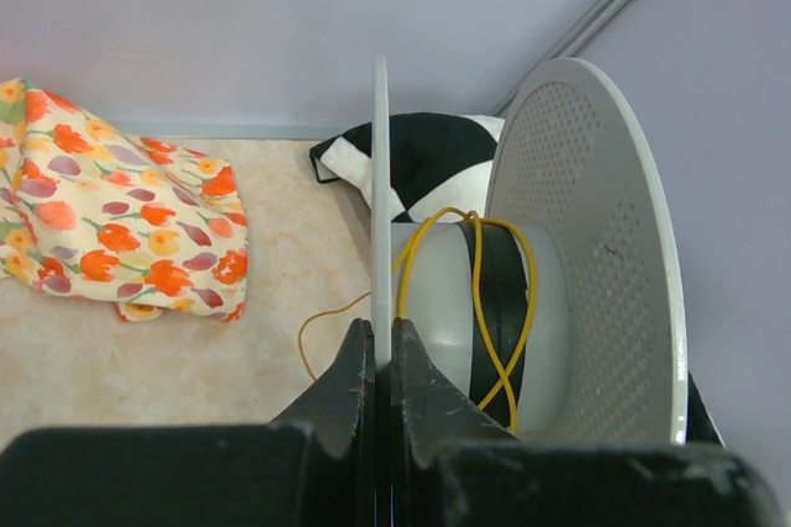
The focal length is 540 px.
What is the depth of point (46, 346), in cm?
49.0
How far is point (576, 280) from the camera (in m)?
0.165
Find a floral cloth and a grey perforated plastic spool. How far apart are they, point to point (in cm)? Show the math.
Floral cloth: pixel (9, 189), depth ≈ 50.7 cm
Grey perforated plastic spool: pixel (575, 183), depth ≈ 16.6 cm
Difference in the image plane ≈ 42.4 cm
Depth difference = 50.7 − 16.6 = 34.1 cm
Distance = √(difference in the image plane² + depth difference²) = √(42.4² + 34.1²) = 54.4 cm
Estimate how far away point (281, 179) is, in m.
0.722
